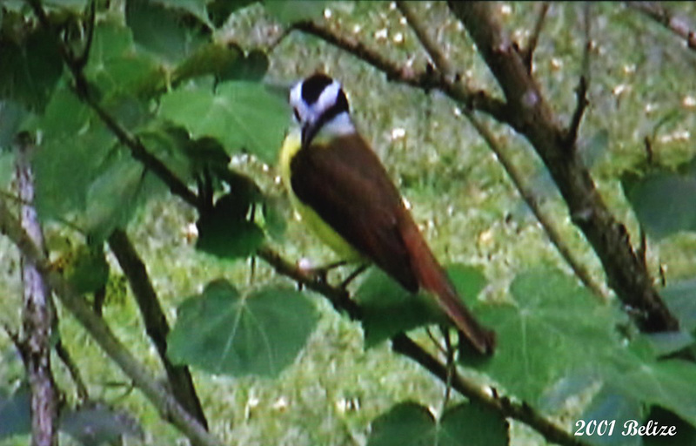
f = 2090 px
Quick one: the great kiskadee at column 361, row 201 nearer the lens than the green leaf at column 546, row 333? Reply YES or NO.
NO

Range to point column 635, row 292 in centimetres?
119.5

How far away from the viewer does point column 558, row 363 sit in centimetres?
108.7

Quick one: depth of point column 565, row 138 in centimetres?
117.1

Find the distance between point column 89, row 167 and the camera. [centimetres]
113.4

